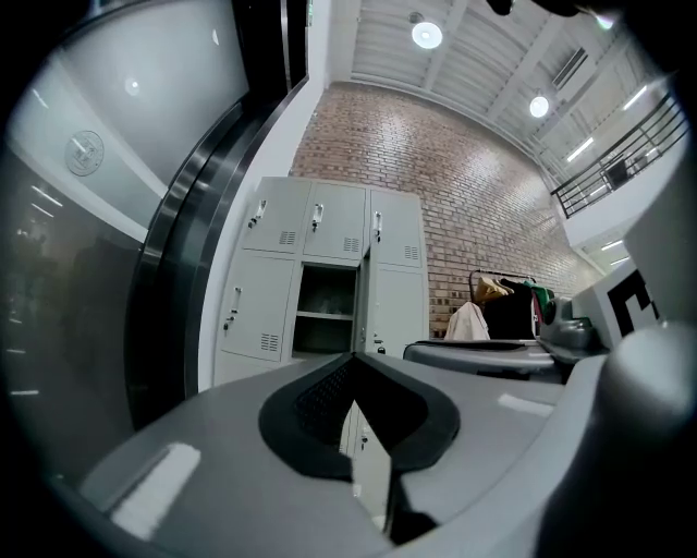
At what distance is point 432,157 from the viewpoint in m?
1.606

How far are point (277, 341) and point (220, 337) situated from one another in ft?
0.830

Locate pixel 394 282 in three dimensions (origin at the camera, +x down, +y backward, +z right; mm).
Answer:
(28, -707, 201)

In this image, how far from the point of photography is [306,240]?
711 mm

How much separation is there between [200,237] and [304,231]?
0.425m

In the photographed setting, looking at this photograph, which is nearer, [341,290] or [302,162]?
[341,290]

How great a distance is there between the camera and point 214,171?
0.550 m

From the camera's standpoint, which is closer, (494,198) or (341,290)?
(341,290)

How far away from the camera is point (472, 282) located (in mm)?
1022

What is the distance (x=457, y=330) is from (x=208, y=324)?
1.284 meters

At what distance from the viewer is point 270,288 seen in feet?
2.096

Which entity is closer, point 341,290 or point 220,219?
point 220,219

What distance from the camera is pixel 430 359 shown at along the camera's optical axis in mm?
92

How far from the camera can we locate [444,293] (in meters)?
1.175

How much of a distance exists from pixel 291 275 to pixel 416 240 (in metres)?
0.615

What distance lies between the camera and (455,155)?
1712 mm

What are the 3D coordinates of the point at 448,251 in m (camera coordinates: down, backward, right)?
(-0.217, -1.275, 0.847)

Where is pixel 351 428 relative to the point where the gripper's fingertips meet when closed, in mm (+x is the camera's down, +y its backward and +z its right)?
(573, -421, 0)

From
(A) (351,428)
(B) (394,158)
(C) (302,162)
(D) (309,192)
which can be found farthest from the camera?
(B) (394,158)

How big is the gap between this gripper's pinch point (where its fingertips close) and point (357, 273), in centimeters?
60.6

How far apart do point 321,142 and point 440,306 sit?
77.09 inches

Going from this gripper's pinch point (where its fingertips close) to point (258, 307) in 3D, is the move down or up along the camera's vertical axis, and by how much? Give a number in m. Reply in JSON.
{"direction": "down", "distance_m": 0.074}

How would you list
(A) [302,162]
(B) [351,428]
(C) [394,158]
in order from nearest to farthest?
1. (B) [351,428]
2. (A) [302,162]
3. (C) [394,158]

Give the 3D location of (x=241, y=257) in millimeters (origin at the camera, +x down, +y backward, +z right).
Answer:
(-84, -654, -481)

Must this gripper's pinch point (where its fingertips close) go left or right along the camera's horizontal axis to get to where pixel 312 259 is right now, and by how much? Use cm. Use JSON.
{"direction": "left", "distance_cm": 16.7}

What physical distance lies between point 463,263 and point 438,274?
314mm

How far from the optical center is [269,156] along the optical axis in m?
0.850
